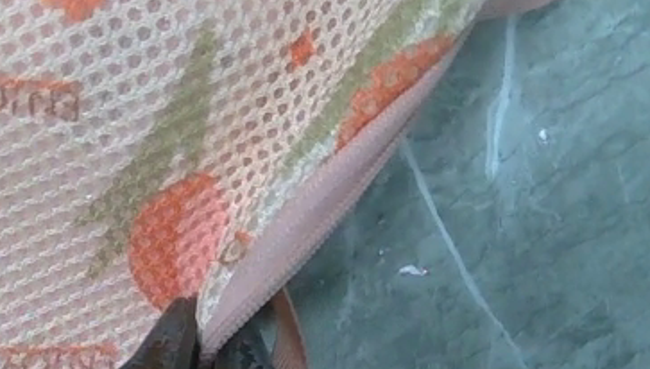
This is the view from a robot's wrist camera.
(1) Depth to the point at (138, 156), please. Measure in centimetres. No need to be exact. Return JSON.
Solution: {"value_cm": 13}
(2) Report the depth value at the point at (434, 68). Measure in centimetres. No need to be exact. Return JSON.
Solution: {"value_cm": 12}
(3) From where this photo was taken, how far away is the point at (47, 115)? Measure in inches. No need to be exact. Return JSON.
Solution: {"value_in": 5}
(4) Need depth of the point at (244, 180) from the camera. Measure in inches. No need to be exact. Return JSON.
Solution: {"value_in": 5}
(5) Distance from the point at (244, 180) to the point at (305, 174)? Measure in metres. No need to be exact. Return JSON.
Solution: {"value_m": 0.02}
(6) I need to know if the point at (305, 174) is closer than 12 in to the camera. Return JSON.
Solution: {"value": true}
